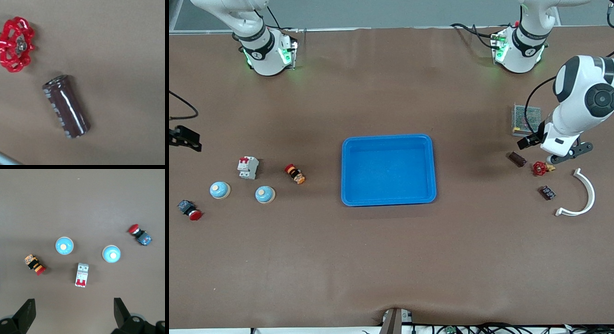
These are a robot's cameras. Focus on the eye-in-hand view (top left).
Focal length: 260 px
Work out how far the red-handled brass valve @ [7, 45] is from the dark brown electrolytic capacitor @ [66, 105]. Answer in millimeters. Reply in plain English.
The real-world distance between the red-handled brass valve @ [7, 45] and the dark brown electrolytic capacitor @ [66, 105] is approximately 85 millimeters.
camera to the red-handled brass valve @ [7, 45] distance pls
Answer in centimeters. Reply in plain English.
The red-handled brass valve @ [7, 45] has a depth from the camera of 22.5 centimeters.
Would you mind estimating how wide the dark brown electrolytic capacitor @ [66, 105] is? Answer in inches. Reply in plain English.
The dark brown electrolytic capacitor @ [66, 105] is approximately 1.0 inches in width.
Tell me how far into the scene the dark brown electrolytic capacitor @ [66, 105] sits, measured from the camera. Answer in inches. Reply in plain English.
The z-distance from the camera to the dark brown electrolytic capacitor @ [66, 105] is 10.4 inches.
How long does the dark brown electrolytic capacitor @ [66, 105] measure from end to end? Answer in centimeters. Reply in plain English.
Judging from the image, the dark brown electrolytic capacitor @ [66, 105] is about 6.5 centimeters long.
